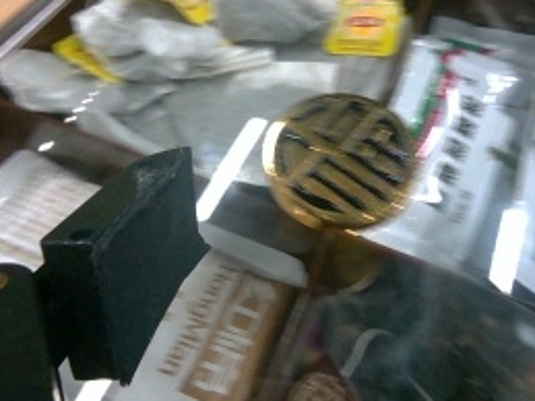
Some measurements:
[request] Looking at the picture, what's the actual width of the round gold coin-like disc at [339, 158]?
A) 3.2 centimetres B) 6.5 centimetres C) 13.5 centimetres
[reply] A
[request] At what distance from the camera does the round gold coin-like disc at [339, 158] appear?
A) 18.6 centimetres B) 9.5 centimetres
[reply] B
